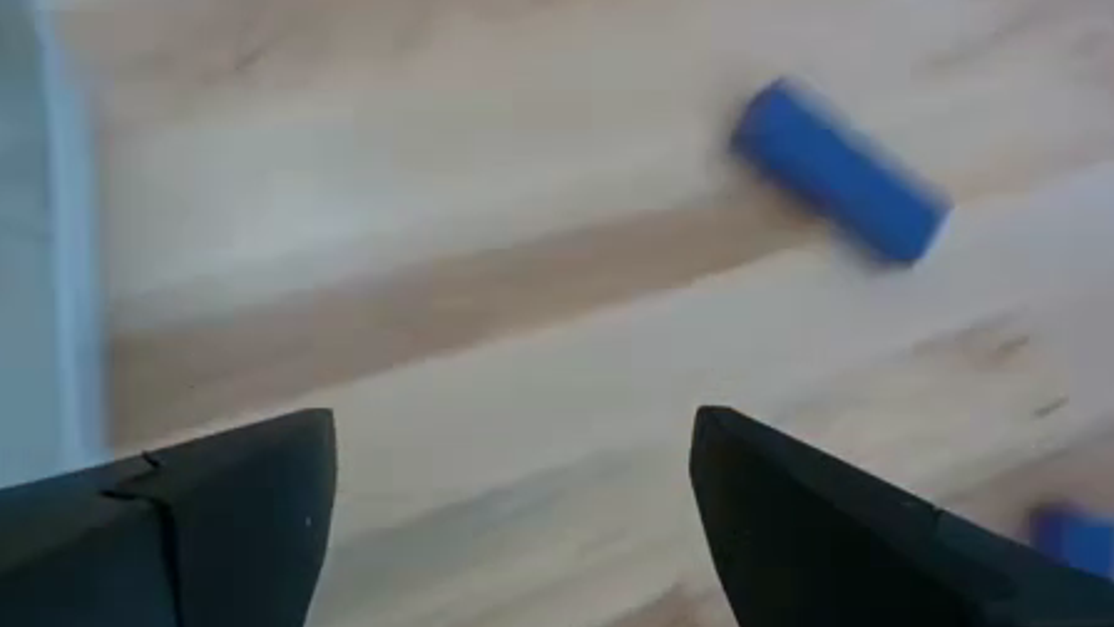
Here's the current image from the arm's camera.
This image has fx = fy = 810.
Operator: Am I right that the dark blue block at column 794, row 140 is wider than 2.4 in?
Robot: no
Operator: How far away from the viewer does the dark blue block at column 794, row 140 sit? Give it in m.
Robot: 0.267 m
